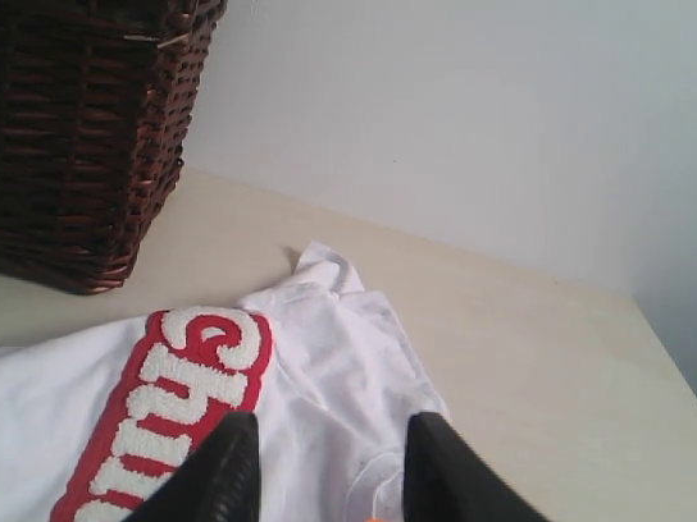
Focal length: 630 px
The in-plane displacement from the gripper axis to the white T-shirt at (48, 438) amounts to 15.6 centimetres to the left and 13.2 centimetres down.
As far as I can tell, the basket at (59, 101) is 39.8 centimetres from the camera.
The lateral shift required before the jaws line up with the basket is 16.7 centimetres to the left.
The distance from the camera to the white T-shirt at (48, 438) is 35.4 centimetres.
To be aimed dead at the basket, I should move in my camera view up.
